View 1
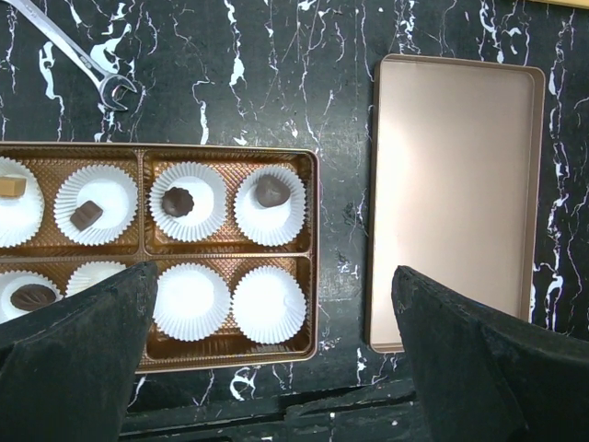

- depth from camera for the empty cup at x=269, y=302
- The range from the camera to the empty cup at x=269, y=302 is 39.0 cm.
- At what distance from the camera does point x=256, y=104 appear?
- The estimated depth of point x=256, y=104 from the camera is 40.6 cm.
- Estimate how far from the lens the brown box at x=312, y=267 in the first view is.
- The z-distance from the camera to the brown box at x=312, y=267 in the first view is 37.8 cm.
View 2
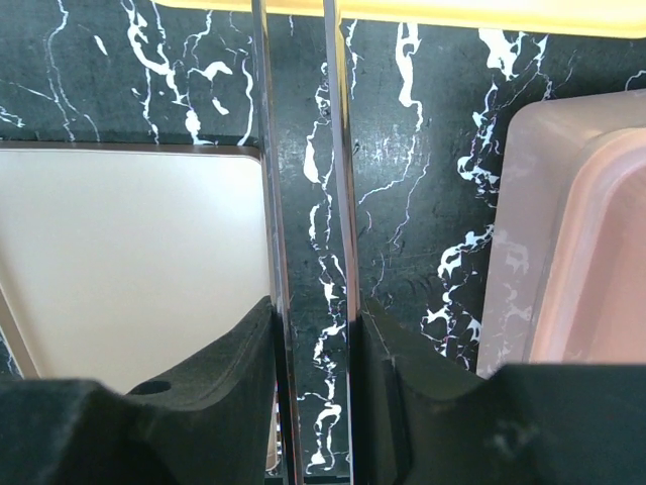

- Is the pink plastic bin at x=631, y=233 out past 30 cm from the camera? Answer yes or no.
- no
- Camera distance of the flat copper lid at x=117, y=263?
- In this image, the depth of the flat copper lid at x=117, y=263 is roughly 30.9 cm.
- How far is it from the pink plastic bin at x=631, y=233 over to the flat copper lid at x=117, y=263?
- The distance from the pink plastic bin at x=631, y=233 to the flat copper lid at x=117, y=263 is 30.2 cm.
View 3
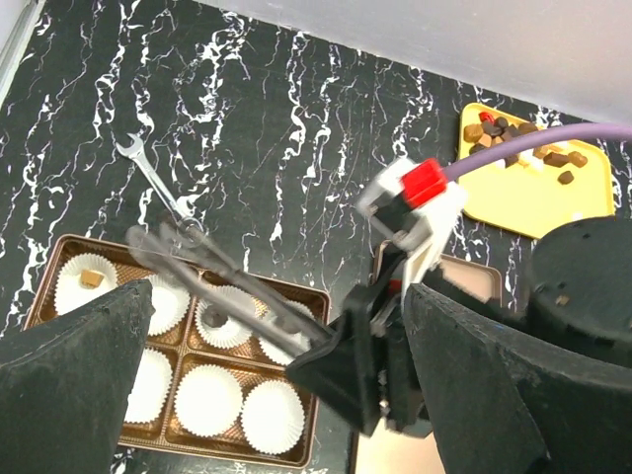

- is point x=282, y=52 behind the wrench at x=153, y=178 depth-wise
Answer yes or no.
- yes
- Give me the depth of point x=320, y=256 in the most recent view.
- From the lens, point x=320, y=256 in the most recent view is about 59.5 cm away.
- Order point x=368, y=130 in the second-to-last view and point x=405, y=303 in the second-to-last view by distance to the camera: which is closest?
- Comparing point x=368, y=130 in the second-to-last view with point x=405, y=303 in the second-to-last view, the nearer to the camera is point x=368, y=130 in the second-to-last view.
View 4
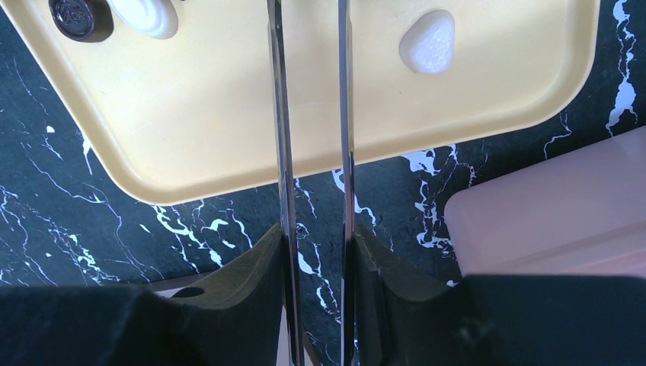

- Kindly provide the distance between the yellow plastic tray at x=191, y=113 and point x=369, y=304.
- Taking depth into account, the yellow plastic tray at x=191, y=113 and point x=369, y=304 are 17.9 cm apart.
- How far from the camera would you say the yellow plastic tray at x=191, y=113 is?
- In this image, the depth of the yellow plastic tray at x=191, y=113 is roughly 21.6 cm.
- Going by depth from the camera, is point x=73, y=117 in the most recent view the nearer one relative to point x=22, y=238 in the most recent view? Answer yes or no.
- yes
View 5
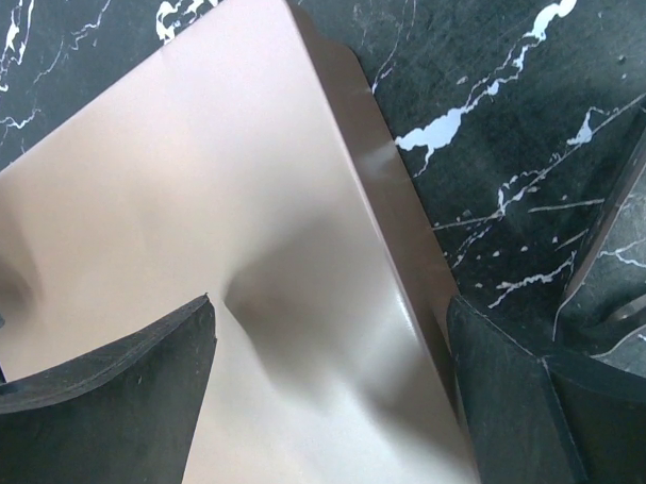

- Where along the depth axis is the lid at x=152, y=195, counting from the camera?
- Relative to the camera, the lid at x=152, y=195 sits at a depth of 16.5 cm.
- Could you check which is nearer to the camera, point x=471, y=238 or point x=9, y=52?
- From the camera's viewpoint, the closer of point x=471, y=238 and point x=9, y=52 is point x=471, y=238.
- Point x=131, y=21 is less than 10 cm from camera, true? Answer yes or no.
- no
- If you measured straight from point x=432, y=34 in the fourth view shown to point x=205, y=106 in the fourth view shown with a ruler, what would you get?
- From point x=432, y=34 in the fourth view shown to point x=205, y=106 in the fourth view shown it is 14.2 cm.
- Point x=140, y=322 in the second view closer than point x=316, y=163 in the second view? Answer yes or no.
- no
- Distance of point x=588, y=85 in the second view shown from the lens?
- The distance from the camera to point x=588, y=85 in the second view shown comes out to 25.8 cm.
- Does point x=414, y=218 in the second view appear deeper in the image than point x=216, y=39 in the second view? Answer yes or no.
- yes
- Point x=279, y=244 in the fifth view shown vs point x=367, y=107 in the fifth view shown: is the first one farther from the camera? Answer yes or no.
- no
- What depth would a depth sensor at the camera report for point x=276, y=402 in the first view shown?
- The distance from the camera to point x=276, y=402 in the first view shown is 43.3 cm.
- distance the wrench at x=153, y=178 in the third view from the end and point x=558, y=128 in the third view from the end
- The direct distance between the wrench at x=153, y=178 in the third view from the end and point x=558, y=128 in the third view from the end works out to 48.0 cm.
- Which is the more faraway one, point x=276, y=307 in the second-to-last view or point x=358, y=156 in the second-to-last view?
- Of the pair point x=276, y=307 in the second-to-last view and point x=358, y=156 in the second-to-last view, the one farther out is point x=358, y=156 in the second-to-last view.
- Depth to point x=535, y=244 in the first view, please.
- Looking through the camera, point x=535, y=244 in the first view is about 48.7 cm away.
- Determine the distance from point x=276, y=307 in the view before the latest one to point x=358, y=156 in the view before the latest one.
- Going straight from point x=276, y=307 in the view before the latest one to point x=358, y=156 in the view before the latest one covers 13.1 cm.
